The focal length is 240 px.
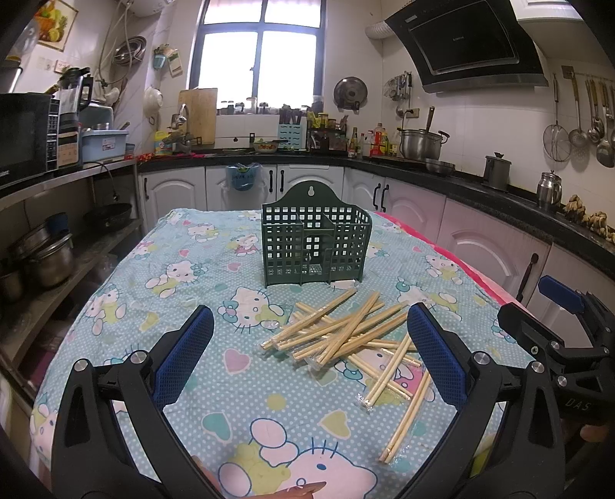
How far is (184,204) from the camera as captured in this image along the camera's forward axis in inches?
48.61

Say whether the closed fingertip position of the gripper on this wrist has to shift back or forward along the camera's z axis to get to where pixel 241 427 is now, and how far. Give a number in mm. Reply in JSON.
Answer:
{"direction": "forward", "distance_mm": 28}

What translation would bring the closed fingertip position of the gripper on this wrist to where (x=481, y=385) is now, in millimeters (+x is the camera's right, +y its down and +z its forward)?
(54, 9, -82)

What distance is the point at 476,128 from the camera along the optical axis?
94.8 cm

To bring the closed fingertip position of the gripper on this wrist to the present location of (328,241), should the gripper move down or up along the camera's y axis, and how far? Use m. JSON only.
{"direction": "up", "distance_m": 0.039}

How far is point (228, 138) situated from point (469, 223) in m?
1.71

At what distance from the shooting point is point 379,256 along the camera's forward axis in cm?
51.6

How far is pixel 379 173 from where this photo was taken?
102.8cm

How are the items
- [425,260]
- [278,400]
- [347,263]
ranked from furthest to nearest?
1. [425,260]
2. [347,263]
3. [278,400]

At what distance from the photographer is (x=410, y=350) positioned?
0.837 ft

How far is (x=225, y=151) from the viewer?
1.61m

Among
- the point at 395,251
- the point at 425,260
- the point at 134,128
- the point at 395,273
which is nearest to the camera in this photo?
the point at 395,273

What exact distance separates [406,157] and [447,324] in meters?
1.06

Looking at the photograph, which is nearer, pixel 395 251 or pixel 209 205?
pixel 395 251

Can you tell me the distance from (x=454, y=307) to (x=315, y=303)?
241 millimetres

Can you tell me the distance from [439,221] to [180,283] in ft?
2.48

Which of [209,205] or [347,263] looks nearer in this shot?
[347,263]

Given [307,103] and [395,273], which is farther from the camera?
[307,103]

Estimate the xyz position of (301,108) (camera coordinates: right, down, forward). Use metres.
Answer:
(-0.042, -1.113, 1.719)

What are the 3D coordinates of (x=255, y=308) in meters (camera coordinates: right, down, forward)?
(-0.074, 0.092, 0.325)

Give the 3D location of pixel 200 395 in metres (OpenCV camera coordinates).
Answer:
(-0.105, 0.149, 0.181)

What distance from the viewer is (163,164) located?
3.639 ft

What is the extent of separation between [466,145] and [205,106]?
181.1cm

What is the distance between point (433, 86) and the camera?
1093 millimetres

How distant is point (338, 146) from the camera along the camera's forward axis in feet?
5.69

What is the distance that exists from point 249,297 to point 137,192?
122.5 centimetres

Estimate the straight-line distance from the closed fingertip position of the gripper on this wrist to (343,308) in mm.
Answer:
224
